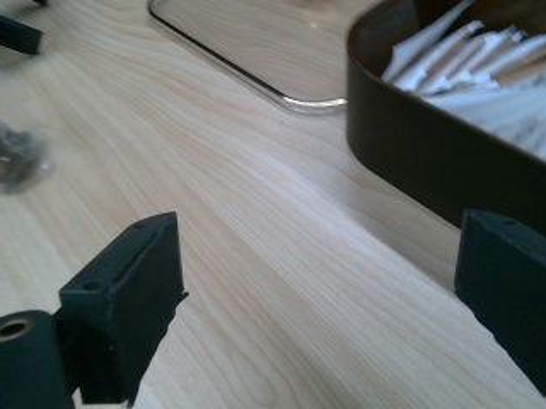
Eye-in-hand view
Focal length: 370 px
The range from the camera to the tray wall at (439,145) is 0.16 metres.
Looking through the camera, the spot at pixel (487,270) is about 0.08 metres away.
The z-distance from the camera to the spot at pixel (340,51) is 0.28 metres.
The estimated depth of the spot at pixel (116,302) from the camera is 0.07 metres.
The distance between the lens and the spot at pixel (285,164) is 0.22 metres.
